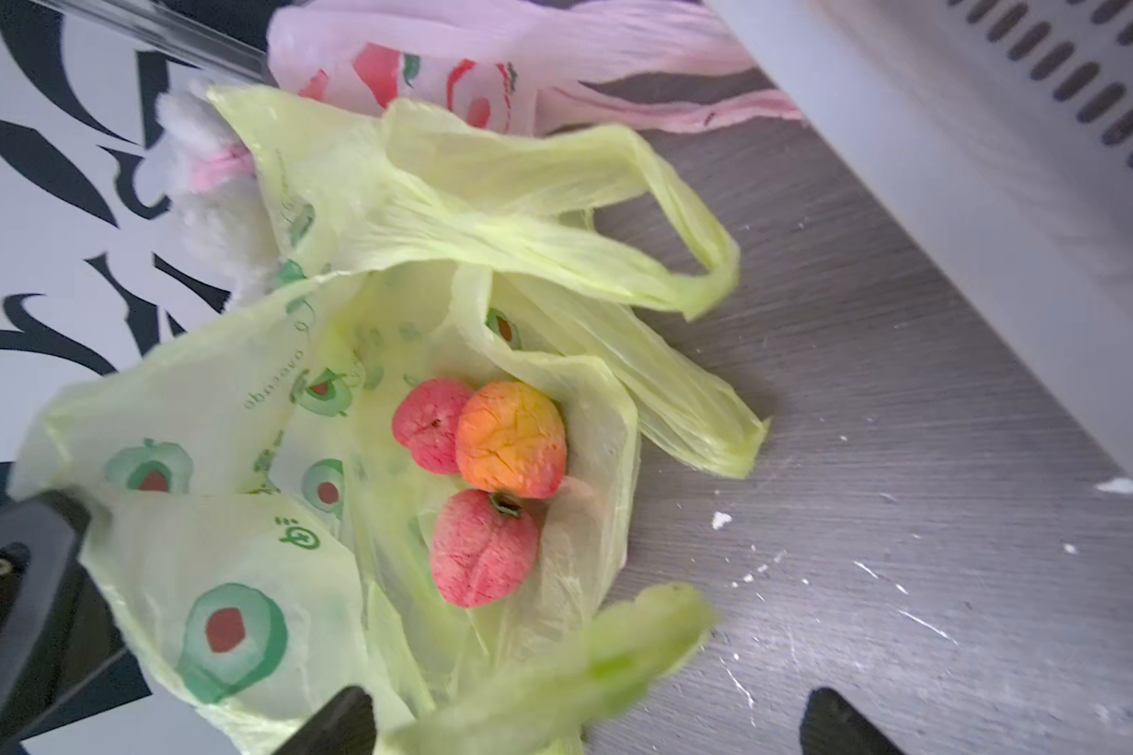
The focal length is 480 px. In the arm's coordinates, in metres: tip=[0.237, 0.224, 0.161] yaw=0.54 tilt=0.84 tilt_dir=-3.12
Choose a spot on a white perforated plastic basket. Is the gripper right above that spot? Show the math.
White perforated plastic basket: pixel (1083, 145)
Where the gripper would land: (852, 547)
Offset right in the picture ≈ 0.060 m
Offset up in the picture ≈ 0.129 m
Picture right, in the arm's axes = (cos(yaw), sin(yaw)) = (cos(0.54), sin(0.54)) = (0.858, 0.514)
Picture up, in the arm's axes = (-sin(yaw), cos(yaw)) = (-0.514, 0.858)
Move = offset right · picture right + offset up · picture up = 0.060 · (0.858, 0.514) + 0.129 · (-0.514, 0.858) = (-0.015, 0.142) m
Goal = tip + move = (0.237, 0.224) + (-0.015, 0.142) = (0.222, 0.366) m
Distance to move = √((-0.015)² + 0.142²) = 0.143 m
Lined up (within 0.02 m)? 0.143 ≥ 0.02, so no
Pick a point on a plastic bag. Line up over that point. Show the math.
Plastic bag: pixel (259, 573)
Where the gripper would land: (852, 547)
Offset right in the picture ≈ -0.171 m
Offset up in the picture ≈ -0.011 m
Picture right, in the arm's axes = (cos(yaw), sin(yaw)) = (cos(0.54), sin(0.54)) = (0.858, 0.514)
Picture up, in the arm's axes = (-sin(yaw), cos(yaw)) = (-0.514, 0.858)
Move = offset right · picture right + offset up · picture up = -0.171 · (0.858, 0.514) + (-0.011) · (-0.514, 0.858) = (-0.141, -0.097) m
Goal = tip + move = (0.237, 0.224) + (-0.141, -0.097) = (0.096, 0.127) m
Distance to move = √((-0.141)² + (-0.097)²) = 0.171 m
Lined up already (within 0.02 m)? 0.171 ≥ 0.02, so no
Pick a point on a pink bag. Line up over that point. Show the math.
Pink bag: pixel (504, 61)
Where the gripper would land: (852, 547)
Offset right in the picture ≈ -0.164 m
Offset up in the picture ≈ 0.221 m
Picture right, in the arm's axes = (cos(yaw), sin(yaw)) = (cos(0.54), sin(0.54)) = (0.858, 0.514)
Picture up, in the arm's axes = (-sin(yaw), cos(yaw)) = (-0.514, 0.858)
Move = offset right · picture right + offset up · picture up = -0.164 · (0.858, 0.514) + 0.221 · (-0.514, 0.858) = (-0.254, 0.105) m
Goal = tip + move = (0.237, 0.224) + (-0.254, 0.105) = (-0.017, 0.329) m
Distance to move = √((-0.254)² + 0.105²) = 0.275 m
Lined up already (within 0.02 m)? 0.275 ≥ 0.02, so no
